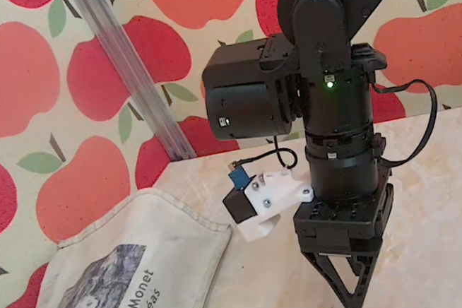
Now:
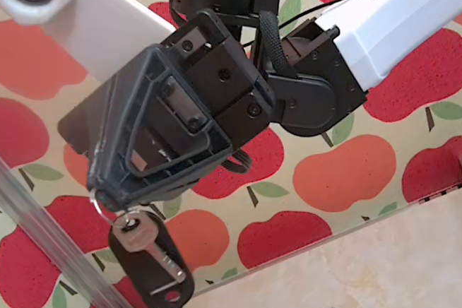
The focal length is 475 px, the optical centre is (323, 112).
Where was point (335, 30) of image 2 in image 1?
moved
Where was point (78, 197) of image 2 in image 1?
[155, 21]
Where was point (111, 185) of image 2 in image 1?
moved
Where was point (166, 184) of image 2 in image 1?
moved
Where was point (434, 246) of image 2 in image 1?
out of view
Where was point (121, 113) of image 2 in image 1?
moved
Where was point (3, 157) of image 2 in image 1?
out of view
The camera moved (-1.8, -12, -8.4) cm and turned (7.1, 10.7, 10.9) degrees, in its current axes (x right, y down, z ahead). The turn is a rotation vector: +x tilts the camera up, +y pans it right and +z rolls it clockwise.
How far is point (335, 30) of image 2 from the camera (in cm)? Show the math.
Match in image 1: it moved, so can't triangulate
Depth ≈ 33.6 cm
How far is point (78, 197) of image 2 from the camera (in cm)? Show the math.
Match in image 1: (155, 21)
Lens distortion: small, but non-square pixels can throw off triangulation
Depth ≈ 85.2 cm
